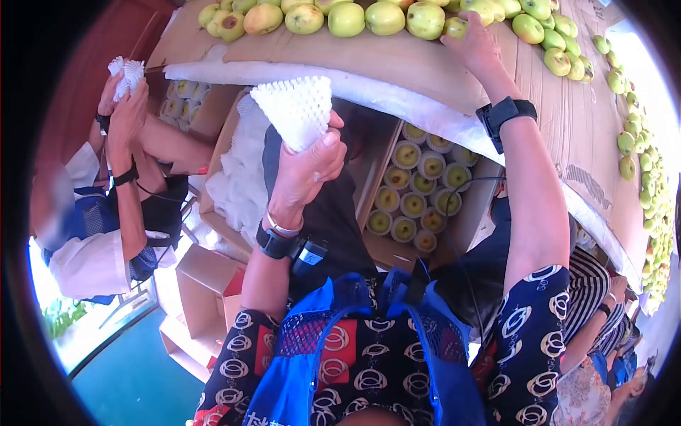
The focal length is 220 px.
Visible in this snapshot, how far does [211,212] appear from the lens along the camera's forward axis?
0.549m

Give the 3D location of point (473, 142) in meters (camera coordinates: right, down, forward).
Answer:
(0.175, -0.121, 0.293)

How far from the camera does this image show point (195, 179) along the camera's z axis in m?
0.794

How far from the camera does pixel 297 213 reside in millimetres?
264

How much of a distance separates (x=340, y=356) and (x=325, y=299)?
0.272 feet

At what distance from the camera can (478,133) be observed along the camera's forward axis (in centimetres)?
28.3

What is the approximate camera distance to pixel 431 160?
58.6cm

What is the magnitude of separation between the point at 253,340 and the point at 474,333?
0.371 metres

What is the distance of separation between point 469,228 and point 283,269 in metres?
0.461

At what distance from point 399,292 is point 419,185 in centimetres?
42.6

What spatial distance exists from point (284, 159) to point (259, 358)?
0.243 m

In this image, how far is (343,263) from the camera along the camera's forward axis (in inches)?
13.12

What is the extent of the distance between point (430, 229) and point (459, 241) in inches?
4.66

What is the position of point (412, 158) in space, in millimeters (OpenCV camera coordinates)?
(146, -175, 592)

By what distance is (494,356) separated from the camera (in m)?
0.162

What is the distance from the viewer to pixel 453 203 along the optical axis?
60.0 cm

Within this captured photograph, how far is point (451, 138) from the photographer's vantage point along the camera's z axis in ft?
0.978

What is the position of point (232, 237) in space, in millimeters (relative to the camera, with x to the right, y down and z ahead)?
(-372, 50, 550)
